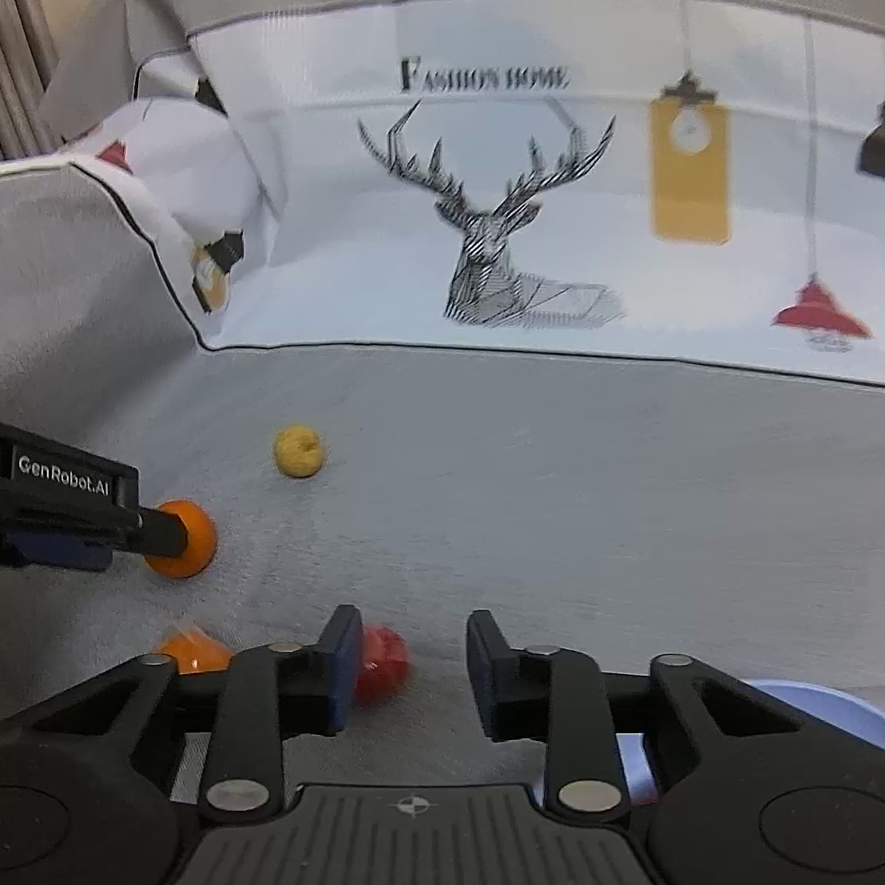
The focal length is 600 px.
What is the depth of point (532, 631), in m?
0.247
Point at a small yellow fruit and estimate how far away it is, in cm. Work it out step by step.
Pixel: (299, 449)
Endpoints: (299, 426), (299, 478)
Size in pixels = 478 - 426 = 52 px
Real size: about 2.8 cm
Distance from the camera = focal length * real size / size in pixels = 600 * 2.8 / 52 = 32.3 cm
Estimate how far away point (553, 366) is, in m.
0.359
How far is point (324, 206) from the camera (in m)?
0.442
